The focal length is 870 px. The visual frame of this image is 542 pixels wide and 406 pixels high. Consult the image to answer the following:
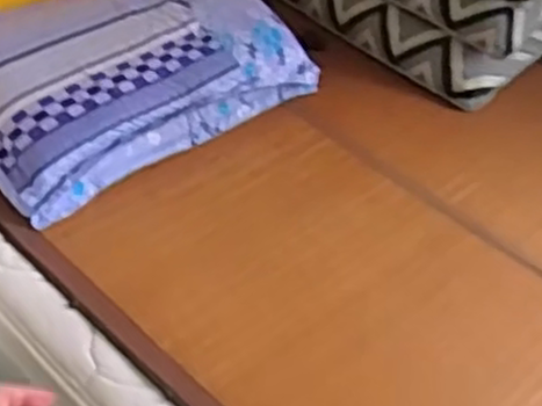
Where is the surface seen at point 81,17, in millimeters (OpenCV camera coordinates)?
(-366, -358, 1665)

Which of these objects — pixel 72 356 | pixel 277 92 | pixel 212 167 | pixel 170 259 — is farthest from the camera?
pixel 277 92

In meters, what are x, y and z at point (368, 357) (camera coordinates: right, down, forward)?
(0.160, 0.254, 1.430)

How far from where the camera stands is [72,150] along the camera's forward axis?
1.540 meters

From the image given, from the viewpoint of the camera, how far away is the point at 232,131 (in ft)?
5.917

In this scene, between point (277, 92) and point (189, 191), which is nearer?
point (189, 191)

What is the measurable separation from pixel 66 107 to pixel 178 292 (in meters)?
0.396

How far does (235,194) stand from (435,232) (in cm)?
38.5

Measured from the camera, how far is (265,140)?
1748 mm

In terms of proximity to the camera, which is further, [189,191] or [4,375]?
[189,191]

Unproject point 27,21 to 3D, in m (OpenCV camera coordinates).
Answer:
(-0.470, -0.351, 1.659)

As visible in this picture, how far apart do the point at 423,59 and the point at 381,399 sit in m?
0.888

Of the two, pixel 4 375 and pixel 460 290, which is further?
pixel 460 290

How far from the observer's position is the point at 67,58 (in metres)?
1.594

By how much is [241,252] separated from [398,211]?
0.331 m

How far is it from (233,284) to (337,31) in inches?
34.43

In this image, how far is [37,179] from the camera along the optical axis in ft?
4.933

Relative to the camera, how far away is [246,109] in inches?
71.71

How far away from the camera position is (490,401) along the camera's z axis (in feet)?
4.554

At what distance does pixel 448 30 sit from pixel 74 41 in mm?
838

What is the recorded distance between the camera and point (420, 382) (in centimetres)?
141.3

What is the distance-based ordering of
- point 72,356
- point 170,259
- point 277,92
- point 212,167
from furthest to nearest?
point 277,92 → point 212,167 → point 170,259 → point 72,356

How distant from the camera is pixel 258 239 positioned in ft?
5.068
